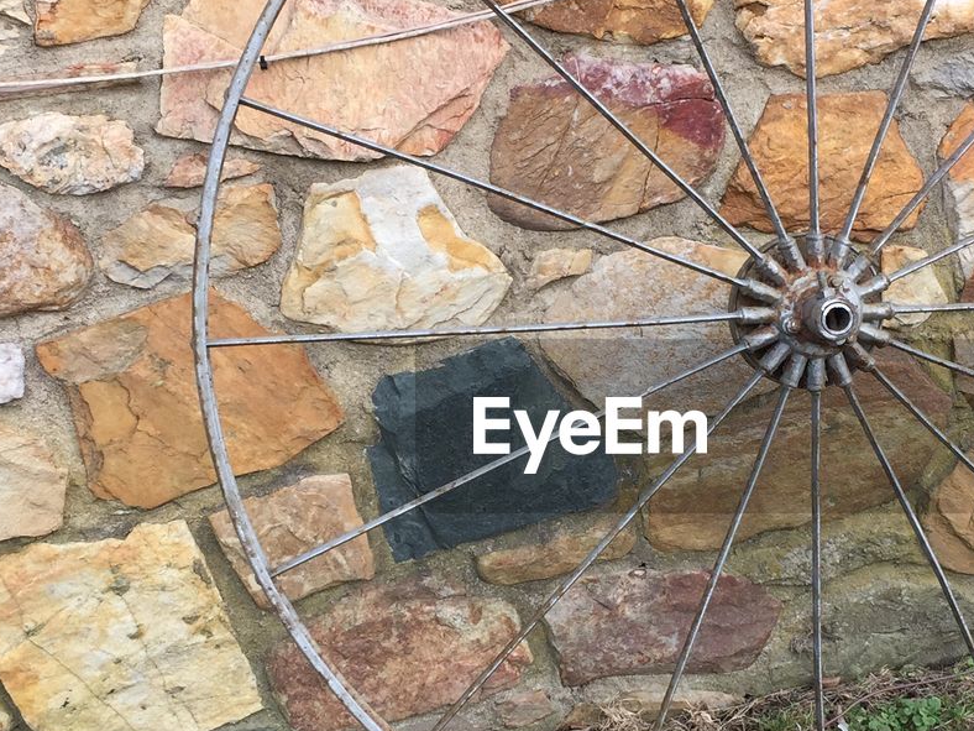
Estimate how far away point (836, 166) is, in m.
2.13
